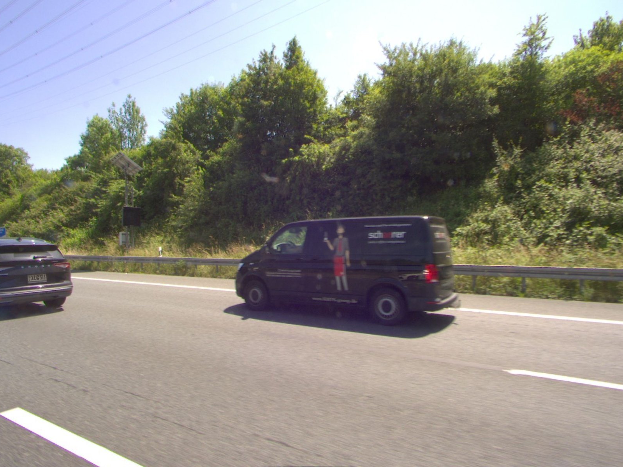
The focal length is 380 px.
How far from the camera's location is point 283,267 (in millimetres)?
7957

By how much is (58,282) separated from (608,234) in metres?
16.2

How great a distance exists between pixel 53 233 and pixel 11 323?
26945 millimetres

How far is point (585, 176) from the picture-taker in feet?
45.6

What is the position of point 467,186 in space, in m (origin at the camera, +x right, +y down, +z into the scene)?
(7.91, -2.28, 19.50)

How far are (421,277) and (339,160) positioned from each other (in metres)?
16.0

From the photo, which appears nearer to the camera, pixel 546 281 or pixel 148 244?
pixel 546 281

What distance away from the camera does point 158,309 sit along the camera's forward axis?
8.54 meters

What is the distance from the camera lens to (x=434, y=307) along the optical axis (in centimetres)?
640

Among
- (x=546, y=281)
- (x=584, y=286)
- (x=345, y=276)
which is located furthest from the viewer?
(x=546, y=281)

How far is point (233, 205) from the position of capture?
903 inches

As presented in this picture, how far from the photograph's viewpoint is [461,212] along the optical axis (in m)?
17.2

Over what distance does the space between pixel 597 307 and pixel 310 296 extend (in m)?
6.79

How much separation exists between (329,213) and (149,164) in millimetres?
17810

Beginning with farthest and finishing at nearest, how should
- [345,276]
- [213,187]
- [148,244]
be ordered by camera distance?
1. [213,187]
2. [148,244]
3. [345,276]

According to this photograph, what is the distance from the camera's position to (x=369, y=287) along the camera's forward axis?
6.89 metres

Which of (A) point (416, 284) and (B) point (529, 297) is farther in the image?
(B) point (529, 297)

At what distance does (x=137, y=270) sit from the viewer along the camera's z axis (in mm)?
19783

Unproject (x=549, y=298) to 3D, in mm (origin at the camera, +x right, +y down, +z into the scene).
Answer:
(6369, 1674, 10303)

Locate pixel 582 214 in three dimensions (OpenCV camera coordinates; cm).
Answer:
(978, -67, 1394)

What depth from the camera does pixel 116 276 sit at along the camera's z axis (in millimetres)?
17270

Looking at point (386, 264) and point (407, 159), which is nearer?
point (386, 264)

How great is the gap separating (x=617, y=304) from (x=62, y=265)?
42.8 ft
